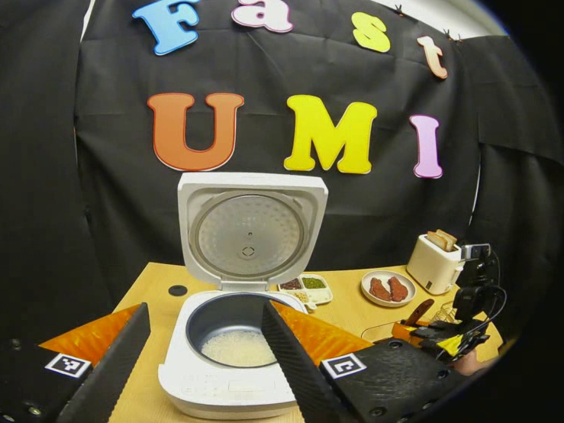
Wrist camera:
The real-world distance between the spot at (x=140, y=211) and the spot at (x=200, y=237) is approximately 47.6 cm.
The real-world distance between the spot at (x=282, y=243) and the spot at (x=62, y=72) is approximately 84.6 cm.
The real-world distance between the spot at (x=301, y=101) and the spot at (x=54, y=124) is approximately 79.8 cm.
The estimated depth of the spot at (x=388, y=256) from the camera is 94.3 cm.
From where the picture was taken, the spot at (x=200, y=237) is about 37.3 cm away.
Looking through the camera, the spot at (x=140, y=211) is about 70.7 cm away.
